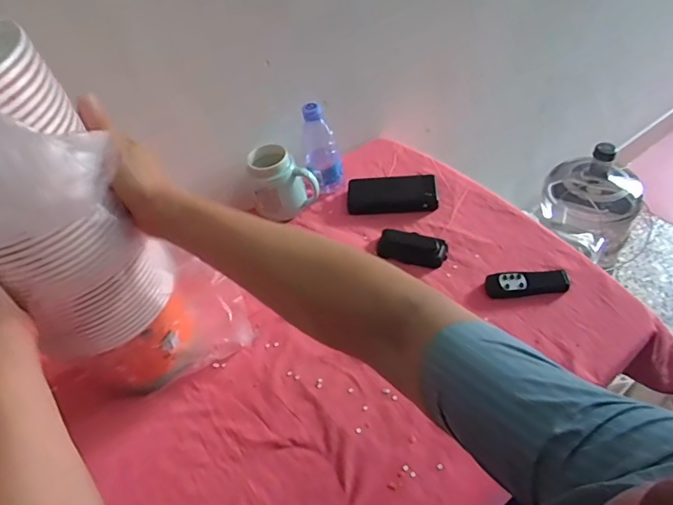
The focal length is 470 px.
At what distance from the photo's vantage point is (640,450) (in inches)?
9.88

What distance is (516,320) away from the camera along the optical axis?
2.108ft

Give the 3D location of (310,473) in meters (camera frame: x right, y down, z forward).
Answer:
(-0.030, 0.257, 0.553)

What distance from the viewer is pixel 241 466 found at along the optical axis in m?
0.571

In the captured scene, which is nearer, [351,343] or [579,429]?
[579,429]

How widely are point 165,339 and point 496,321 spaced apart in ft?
1.442

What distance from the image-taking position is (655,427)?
0.260 meters

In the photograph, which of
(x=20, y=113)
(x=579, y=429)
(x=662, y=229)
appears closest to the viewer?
(x=579, y=429)

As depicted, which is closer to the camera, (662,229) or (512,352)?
(512,352)

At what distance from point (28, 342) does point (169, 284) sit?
16.8 centimetres

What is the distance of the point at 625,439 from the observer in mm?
262

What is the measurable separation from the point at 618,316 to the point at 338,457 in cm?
42.3

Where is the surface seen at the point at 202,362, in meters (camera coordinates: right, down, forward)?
(-0.183, 0.152, 0.666)

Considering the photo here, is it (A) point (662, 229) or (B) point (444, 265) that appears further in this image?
(A) point (662, 229)

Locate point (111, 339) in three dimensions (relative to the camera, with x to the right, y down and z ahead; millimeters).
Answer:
(-246, 96, 535)

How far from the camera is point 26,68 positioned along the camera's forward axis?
389 millimetres

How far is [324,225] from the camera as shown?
80.3cm

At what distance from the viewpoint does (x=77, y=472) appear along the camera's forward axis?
1.250ft

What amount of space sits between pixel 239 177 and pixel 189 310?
0.251m

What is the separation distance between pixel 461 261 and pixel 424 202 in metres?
0.135

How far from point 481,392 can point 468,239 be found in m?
0.468

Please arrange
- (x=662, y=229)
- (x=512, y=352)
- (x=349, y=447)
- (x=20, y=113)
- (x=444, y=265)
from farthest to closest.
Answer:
(x=662, y=229)
(x=444, y=265)
(x=349, y=447)
(x=20, y=113)
(x=512, y=352)

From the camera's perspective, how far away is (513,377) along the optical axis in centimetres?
31.3
